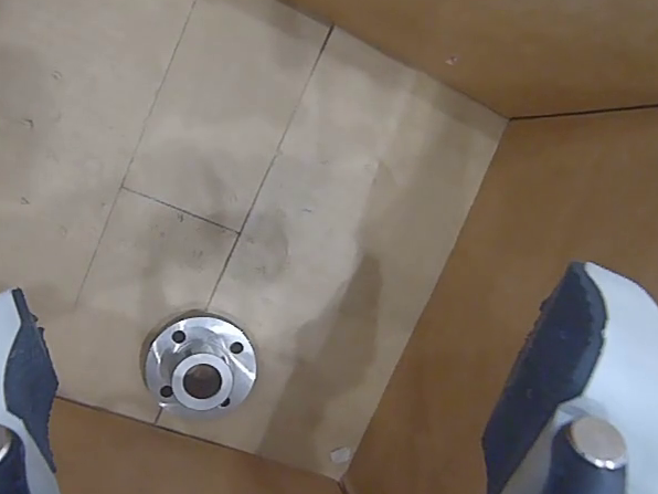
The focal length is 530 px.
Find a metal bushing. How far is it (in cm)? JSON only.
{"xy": [200, 364], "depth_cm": 26.2}
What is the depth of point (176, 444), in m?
0.27
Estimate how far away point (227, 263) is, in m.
0.27
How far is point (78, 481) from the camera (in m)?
0.22
